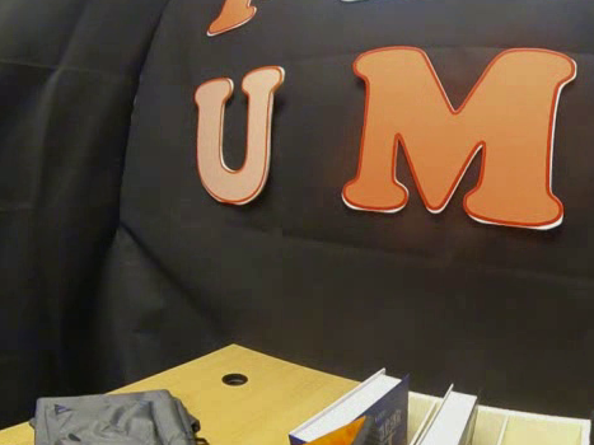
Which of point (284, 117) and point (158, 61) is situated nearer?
point (284, 117)

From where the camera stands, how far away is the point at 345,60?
0.65 meters

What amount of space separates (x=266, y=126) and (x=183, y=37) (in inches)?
18.21

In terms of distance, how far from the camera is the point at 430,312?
0.61 m

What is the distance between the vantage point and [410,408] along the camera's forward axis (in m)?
0.37

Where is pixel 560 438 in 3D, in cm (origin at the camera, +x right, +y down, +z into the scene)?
(22.6, 23.7, 27.4)

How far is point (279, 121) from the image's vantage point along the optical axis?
750mm

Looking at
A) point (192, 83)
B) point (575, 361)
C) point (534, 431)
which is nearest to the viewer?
point (534, 431)

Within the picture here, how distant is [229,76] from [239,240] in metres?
0.39

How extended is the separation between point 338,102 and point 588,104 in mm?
395

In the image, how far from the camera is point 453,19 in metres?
0.52

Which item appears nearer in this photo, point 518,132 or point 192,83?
point 518,132

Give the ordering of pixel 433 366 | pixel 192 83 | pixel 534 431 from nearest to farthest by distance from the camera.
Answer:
pixel 534 431 → pixel 433 366 → pixel 192 83

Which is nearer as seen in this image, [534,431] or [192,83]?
[534,431]

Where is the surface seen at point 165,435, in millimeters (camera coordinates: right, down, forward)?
(-218, 313, 483)

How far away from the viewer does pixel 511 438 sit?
0.31m

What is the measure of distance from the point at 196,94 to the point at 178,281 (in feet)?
1.63

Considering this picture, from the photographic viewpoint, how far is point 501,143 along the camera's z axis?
19.21 inches

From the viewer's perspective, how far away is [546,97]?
441 mm

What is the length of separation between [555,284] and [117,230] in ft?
3.66

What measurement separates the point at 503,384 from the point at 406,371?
176 millimetres

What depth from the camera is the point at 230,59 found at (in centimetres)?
83.3

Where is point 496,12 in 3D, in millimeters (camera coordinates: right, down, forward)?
(255, -365, 481)
